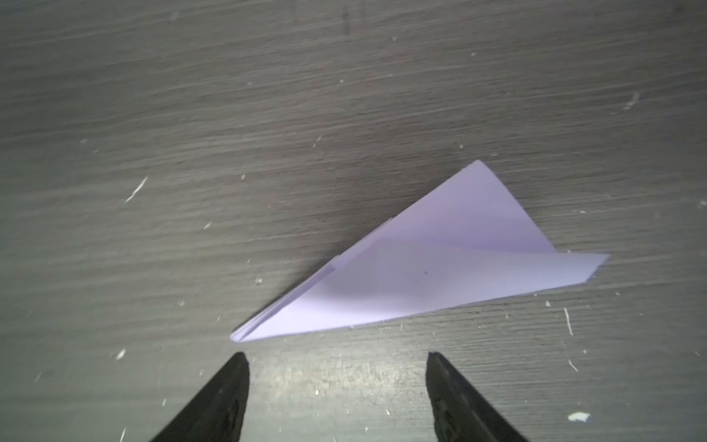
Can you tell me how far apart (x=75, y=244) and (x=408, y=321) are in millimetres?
254

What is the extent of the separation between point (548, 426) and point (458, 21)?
10.06 inches

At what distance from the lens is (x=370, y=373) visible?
0.555ft

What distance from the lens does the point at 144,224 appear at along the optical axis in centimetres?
18.4

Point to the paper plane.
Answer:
(440, 268)

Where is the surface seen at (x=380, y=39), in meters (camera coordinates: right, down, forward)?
(0.029, -0.118, 0.170)

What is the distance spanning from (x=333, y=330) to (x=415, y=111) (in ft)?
0.496

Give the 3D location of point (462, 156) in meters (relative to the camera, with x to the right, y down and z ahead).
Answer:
(0.083, -0.042, 0.165)

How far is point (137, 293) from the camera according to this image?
0.184m

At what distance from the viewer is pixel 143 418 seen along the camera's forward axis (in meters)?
0.184

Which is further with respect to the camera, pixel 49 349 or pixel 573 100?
pixel 49 349

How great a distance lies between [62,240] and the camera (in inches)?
7.48

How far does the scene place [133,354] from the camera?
0.606 feet

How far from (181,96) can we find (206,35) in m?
0.045

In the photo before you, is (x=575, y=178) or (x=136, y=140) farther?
(x=136, y=140)

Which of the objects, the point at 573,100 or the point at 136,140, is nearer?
the point at 573,100

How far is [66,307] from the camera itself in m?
0.190

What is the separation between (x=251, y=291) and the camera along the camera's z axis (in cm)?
17.7
